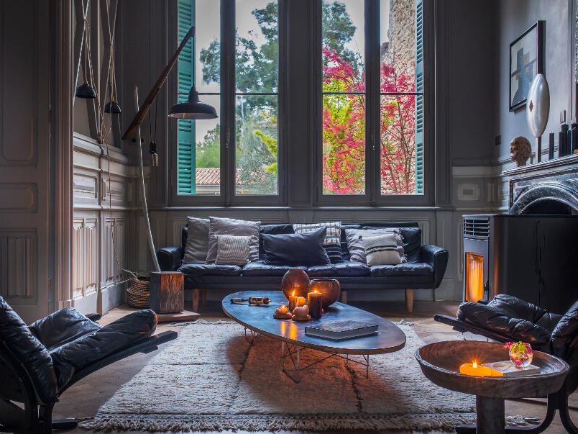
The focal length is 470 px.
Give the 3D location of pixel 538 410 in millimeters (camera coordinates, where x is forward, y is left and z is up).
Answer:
(2147, -1153, -892)

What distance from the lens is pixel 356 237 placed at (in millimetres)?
4752

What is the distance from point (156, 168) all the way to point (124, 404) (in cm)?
338

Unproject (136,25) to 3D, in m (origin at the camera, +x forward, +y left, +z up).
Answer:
(5.17, 1.68, 2.12)

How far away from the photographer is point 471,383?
56.1 inches

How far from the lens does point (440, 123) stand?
16.8ft

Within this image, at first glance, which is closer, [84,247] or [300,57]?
[84,247]

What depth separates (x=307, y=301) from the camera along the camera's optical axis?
2.74 metres

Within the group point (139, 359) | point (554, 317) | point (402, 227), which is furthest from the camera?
point (402, 227)

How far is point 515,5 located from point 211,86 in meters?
3.23

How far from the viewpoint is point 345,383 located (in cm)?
244

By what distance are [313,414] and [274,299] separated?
1237 millimetres

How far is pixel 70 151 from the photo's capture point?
358 centimetres

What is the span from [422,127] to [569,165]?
8.05 feet

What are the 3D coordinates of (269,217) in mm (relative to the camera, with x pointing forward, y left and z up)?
(5161, 211, -8)

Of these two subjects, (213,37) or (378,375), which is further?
(213,37)

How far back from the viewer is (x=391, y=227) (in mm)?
4926

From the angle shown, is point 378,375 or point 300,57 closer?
point 378,375

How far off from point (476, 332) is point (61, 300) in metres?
2.90

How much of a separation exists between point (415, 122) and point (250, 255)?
7.86ft

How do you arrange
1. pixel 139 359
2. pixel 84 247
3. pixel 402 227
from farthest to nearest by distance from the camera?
pixel 402 227 > pixel 84 247 > pixel 139 359

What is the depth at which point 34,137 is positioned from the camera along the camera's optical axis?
11.3ft

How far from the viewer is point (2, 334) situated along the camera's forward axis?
5.08 ft
